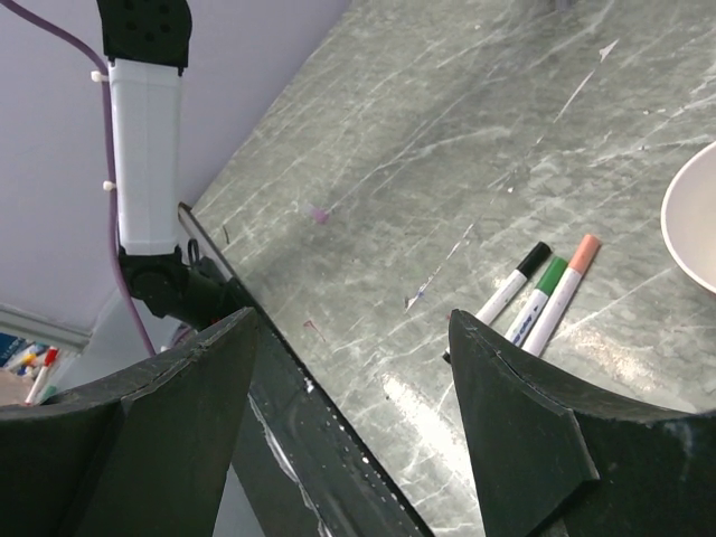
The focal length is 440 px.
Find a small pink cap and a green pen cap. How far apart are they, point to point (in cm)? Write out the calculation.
Small pink cap: pixel (587, 248), depth: about 32.5 cm
Green pen cap: pixel (548, 282), depth: about 33.2 cm
Difference across the image: about 3.7 cm
Depth difference = 33.2 - 32.5 = 0.7 cm
Total distance = sqrt(difference across the image^2 + depth difference^2) = sqrt(3.7^2 + 0.7^2) = 3.8 cm
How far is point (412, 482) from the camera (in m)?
0.33
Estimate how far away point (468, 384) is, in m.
0.12
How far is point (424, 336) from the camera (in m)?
0.38
